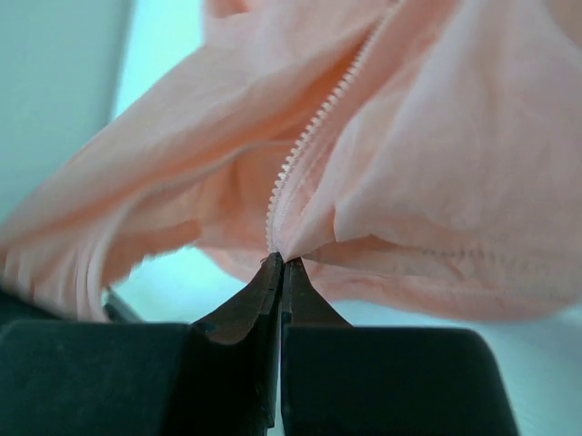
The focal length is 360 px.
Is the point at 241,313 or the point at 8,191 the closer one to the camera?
the point at 241,313

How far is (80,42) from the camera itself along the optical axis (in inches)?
27.10

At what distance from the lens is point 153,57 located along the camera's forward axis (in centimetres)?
61.7

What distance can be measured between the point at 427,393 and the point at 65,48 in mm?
859

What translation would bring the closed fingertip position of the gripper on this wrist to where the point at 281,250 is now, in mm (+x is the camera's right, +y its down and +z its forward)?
(-1, -5, -9)

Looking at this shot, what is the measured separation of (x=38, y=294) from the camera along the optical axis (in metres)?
0.178

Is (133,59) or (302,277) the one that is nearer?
(302,277)

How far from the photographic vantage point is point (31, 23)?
0.635 metres

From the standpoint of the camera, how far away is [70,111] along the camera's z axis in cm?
69.8

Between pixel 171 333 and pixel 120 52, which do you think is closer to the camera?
pixel 171 333

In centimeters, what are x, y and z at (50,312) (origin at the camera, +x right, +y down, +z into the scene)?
(-12.5, 4.9, 17.7)

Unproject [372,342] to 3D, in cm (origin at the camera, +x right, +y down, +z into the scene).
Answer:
(0.7, 1.2, 3.3)

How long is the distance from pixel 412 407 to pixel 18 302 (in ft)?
0.686

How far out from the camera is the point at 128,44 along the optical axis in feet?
2.326

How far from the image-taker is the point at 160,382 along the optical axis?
0.100ft

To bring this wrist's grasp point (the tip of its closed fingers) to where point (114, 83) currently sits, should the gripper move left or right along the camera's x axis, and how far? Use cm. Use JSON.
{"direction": "left", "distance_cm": 38.2}

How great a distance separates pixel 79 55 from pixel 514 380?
0.845 m

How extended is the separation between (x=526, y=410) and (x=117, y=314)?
59.2 cm

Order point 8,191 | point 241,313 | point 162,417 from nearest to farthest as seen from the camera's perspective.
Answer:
point 162,417 → point 241,313 → point 8,191

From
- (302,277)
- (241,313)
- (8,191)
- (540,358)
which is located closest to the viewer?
(241,313)

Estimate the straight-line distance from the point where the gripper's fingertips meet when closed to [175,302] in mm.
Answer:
373

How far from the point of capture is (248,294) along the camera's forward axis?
9.7 centimetres

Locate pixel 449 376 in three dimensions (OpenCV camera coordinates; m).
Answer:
(0.013, 0.014, 0.031)

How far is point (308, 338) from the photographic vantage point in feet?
0.109

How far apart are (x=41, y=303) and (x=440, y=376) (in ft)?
0.675

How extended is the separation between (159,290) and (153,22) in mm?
476

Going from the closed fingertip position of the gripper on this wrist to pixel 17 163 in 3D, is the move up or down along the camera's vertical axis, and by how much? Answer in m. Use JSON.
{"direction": "up", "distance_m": 0.115}
